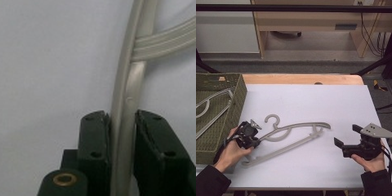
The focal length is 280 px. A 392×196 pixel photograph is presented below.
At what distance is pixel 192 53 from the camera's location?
4.62 inches

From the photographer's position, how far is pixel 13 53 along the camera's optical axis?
0.120m

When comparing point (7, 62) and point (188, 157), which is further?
point (7, 62)

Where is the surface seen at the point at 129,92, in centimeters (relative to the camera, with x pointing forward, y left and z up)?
(9.6, -1.0, 0.2)

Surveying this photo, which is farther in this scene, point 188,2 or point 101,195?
point 188,2

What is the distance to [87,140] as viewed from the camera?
80 millimetres

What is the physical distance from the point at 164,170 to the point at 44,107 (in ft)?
0.199

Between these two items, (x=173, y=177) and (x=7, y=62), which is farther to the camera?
(x=7, y=62)

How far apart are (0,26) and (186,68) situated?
0.263ft

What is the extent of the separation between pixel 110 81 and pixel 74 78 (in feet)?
0.049

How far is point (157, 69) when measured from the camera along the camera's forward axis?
11.1cm

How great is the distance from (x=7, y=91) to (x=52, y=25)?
0.034 meters

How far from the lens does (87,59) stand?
118mm

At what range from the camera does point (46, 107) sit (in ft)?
0.375

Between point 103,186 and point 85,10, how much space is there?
0.257 ft

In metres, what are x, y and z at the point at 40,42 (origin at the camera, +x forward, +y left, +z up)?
(0.120, 0.024, 0.023)

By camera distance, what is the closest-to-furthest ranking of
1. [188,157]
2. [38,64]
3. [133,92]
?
[188,157], [133,92], [38,64]

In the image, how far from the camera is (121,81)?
9.7 centimetres

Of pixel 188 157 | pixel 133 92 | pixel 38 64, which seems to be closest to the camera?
pixel 188 157

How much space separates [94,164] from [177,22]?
0.243 feet

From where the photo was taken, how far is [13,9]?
0.124 metres

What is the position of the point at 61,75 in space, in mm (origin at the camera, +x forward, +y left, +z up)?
(117, 15, 9)

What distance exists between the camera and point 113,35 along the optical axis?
0.120 meters
